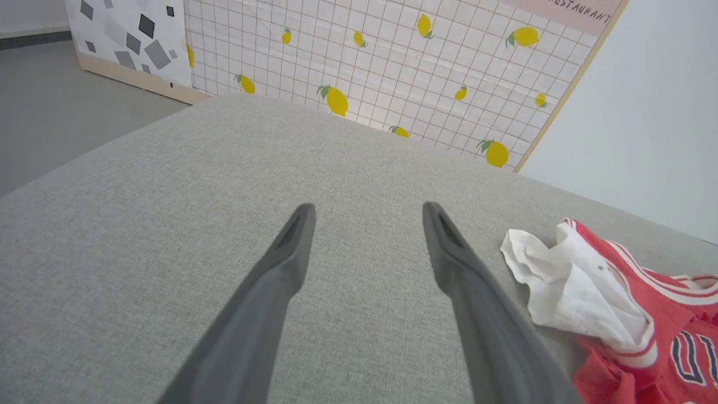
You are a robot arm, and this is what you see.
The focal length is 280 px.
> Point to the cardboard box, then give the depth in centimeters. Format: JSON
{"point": null, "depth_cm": null}
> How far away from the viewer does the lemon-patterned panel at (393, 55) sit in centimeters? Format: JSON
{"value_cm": 83.5}
